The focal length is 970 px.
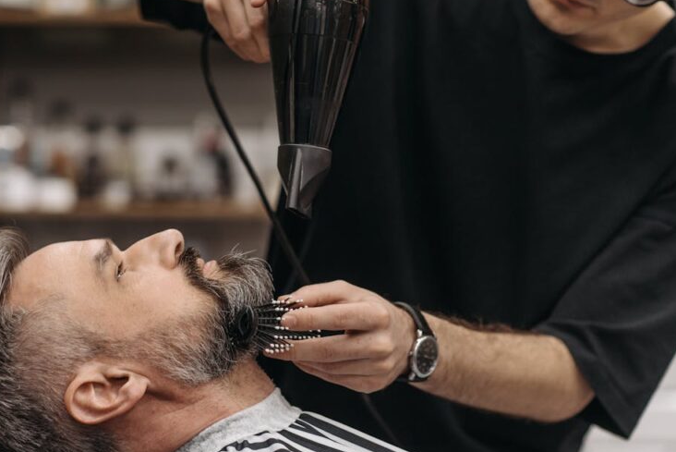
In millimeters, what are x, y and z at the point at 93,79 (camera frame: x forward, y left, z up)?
(3311, 839, 504)

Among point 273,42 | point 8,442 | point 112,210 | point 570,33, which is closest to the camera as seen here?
point 273,42

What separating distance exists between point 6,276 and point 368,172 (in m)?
0.53

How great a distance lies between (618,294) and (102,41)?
7.57 ft

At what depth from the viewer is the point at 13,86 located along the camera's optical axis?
3.25 metres

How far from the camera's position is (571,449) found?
1622 mm

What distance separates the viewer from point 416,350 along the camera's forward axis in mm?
1161

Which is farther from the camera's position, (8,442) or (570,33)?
(570,33)

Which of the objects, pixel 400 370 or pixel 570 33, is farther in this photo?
pixel 570 33

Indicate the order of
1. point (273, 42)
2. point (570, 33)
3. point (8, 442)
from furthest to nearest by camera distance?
point (570, 33)
point (8, 442)
point (273, 42)

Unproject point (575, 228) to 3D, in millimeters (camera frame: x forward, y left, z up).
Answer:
(1534, -377, -4)

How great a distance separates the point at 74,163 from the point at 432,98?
198 centimetres

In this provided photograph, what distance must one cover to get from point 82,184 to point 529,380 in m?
2.08

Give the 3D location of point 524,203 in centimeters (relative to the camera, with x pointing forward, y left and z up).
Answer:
(152, -29, 3)

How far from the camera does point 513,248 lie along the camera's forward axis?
60.0 inches

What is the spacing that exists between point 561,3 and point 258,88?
2.00 m

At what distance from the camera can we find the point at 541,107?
4.97ft

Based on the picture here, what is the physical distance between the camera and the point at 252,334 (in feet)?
3.93

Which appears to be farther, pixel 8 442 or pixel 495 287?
pixel 495 287

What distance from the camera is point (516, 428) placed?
5.09 ft

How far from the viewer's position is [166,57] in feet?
10.9

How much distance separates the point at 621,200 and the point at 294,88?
2.39ft

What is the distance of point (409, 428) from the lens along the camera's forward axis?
1.50 m
